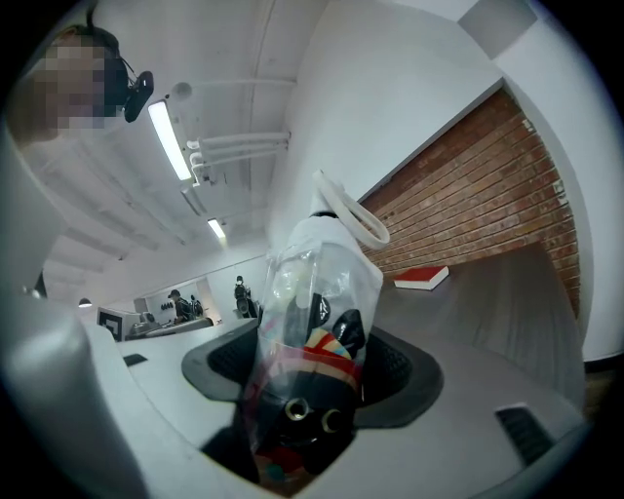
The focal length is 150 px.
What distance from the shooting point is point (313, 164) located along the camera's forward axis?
1554 mm

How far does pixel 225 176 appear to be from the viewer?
2.424m

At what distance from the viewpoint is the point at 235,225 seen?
434.2 centimetres

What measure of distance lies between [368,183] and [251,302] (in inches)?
173.52

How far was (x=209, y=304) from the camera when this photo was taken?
4.194 m

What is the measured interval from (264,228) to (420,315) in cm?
526.7

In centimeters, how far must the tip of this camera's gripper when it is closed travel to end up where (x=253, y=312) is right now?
471.6

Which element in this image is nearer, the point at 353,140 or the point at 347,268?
the point at 347,268

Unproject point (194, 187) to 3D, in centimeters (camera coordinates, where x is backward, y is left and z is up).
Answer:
(-192.7, 184.3, 98.6)

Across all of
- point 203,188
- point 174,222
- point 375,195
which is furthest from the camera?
point 174,222

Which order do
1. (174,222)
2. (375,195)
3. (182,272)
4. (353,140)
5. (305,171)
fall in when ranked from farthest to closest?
(182,272), (174,222), (305,171), (375,195), (353,140)

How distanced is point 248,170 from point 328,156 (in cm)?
190.5

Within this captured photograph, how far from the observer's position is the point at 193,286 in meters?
4.062

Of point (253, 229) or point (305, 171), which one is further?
point (253, 229)

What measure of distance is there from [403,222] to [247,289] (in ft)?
14.608

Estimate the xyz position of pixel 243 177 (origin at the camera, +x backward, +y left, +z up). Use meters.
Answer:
(-2.661, 1.319, 1.428)

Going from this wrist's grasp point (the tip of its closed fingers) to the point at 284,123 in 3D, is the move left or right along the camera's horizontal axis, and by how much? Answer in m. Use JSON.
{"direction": "left", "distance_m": 0.357}

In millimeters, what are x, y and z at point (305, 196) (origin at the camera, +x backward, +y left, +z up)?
(-1965, 43, 722)

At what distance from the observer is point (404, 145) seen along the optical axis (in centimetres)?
68.3

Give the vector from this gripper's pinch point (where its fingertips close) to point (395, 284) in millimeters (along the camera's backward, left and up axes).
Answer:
(-709, -539, -166)

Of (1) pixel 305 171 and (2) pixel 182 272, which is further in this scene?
(2) pixel 182 272

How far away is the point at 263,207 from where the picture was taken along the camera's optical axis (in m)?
3.983

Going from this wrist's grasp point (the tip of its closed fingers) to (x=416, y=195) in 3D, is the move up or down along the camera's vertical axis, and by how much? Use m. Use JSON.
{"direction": "up", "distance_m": 0.420}

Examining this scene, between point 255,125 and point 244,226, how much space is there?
3.451 meters

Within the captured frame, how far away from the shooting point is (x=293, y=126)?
1.612 metres

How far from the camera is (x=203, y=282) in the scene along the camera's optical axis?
4.250 meters

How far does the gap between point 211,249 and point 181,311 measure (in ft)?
7.883
